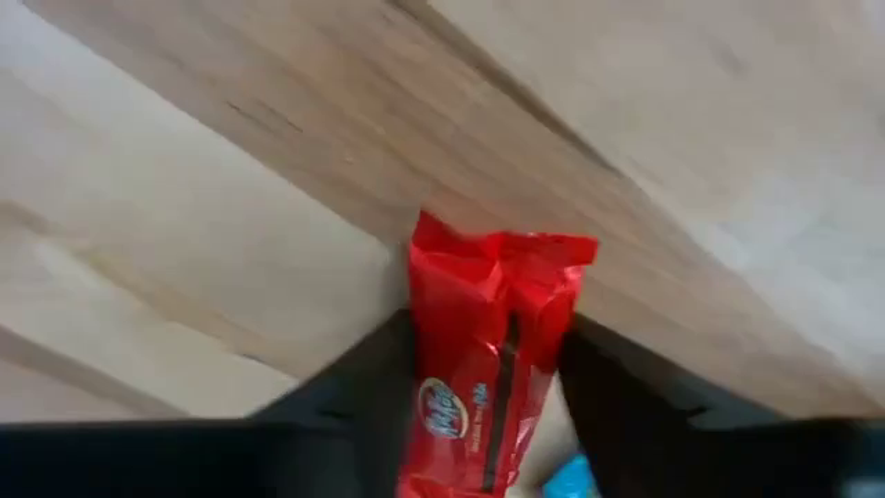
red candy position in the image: column 494, row 345
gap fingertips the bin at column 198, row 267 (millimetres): Bin not found
